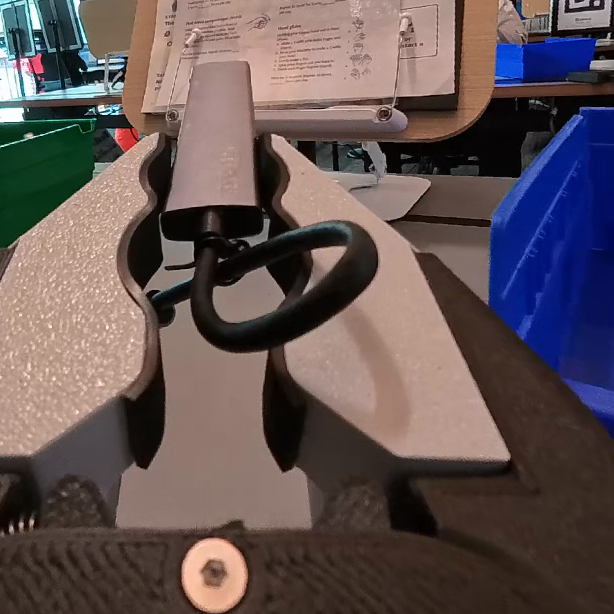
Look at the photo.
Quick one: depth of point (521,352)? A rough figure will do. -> 0.08 meters
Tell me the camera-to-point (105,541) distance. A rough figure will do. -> 0.06 meters
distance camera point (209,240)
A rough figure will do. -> 0.11 meters
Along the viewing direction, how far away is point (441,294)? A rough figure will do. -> 0.09 meters
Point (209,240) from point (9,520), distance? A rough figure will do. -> 0.06 meters
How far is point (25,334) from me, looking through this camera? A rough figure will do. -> 0.07 meters
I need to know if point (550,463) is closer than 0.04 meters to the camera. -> no
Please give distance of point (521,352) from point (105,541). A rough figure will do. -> 0.06 meters
